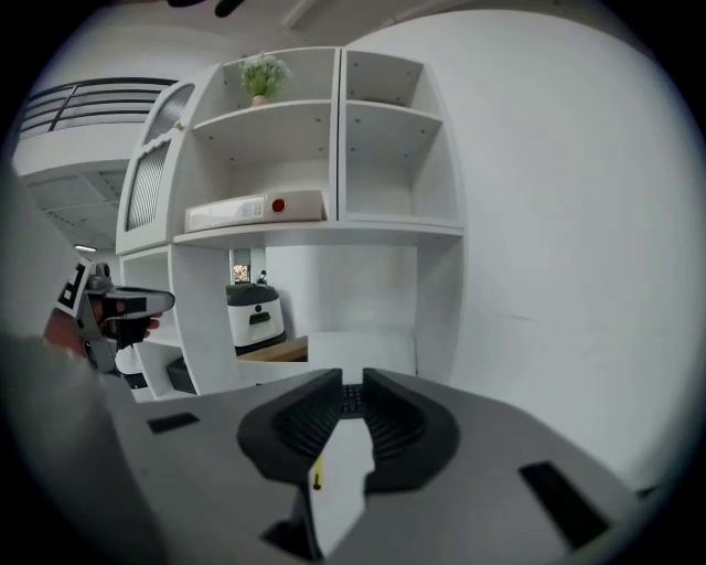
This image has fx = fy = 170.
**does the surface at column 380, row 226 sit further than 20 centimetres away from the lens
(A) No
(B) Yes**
(B) Yes

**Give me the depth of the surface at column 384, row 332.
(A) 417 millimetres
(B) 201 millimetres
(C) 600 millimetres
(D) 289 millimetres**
(C) 600 millimetres

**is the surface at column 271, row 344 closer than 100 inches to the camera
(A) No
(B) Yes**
(B) Yes

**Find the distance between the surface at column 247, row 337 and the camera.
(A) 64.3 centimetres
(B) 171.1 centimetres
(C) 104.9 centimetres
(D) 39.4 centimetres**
(C) 104.9 centimetres

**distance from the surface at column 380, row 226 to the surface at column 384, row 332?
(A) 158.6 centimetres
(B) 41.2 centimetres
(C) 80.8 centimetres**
(B) 41.2 centimetres

